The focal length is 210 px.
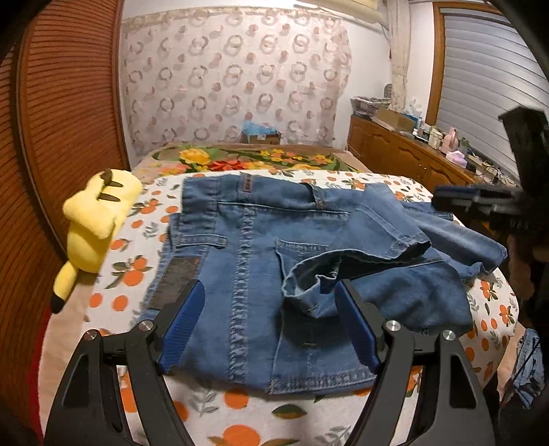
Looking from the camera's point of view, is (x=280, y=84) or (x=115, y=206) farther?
(x=280, y=84)

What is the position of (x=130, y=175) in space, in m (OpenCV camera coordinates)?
(-0.476, -0.190, 0.608)

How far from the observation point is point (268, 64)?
1.50 m

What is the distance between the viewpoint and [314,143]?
2050 mm

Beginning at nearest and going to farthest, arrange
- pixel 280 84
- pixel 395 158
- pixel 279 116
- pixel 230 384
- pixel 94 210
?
1. pixel 230 384
2. pixel 94 210
3. pixel 395 158
4. pixel 280 84
5. pixel 279 116

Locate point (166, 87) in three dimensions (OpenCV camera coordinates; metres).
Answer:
(-0.928, -1.312, 1.452)

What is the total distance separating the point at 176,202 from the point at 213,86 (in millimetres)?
1801

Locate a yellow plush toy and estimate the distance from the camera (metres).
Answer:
[96,220], 0.397 metres

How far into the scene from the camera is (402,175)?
4.670 feet

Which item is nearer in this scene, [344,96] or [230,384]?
[230,384]

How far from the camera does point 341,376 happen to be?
125mm

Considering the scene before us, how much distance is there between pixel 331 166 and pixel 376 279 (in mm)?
1151

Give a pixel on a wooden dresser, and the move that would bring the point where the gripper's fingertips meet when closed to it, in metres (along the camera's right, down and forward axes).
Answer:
(412, 154), offset (1.102, -0.613, 1.140)

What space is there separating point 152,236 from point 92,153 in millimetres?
818

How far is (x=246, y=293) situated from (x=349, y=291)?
0.343 feet

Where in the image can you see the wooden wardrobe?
(62, 120)

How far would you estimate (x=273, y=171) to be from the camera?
411mm

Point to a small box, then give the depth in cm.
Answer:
(262,138), 173.7 cm

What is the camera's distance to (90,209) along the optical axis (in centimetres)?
39.8

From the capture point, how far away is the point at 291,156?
49.64 inches

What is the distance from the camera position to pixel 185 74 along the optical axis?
142.0 centimetres

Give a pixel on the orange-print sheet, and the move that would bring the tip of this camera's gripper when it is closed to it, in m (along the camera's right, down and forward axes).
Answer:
(240, 412), offset (-0.020, 0.100, -0.017)
